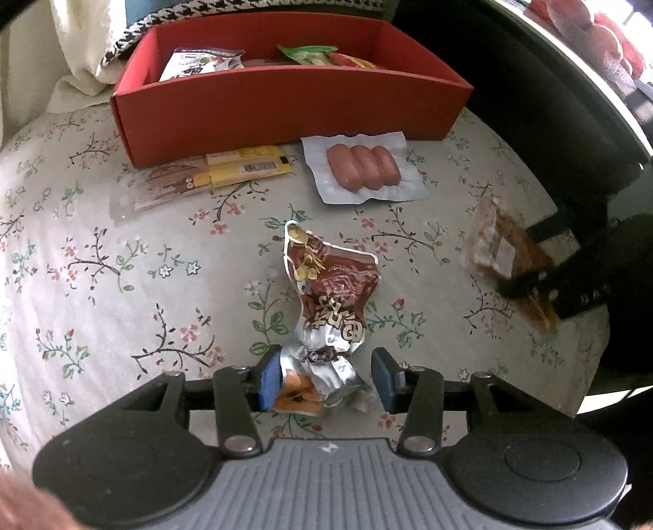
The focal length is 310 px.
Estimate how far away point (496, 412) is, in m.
0.066
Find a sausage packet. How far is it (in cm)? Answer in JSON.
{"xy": [334, 280], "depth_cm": 16.2}
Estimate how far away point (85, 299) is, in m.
0.146
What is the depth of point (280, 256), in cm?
18.2
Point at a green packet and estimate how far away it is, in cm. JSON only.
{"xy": [309, 56], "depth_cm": 25.8}
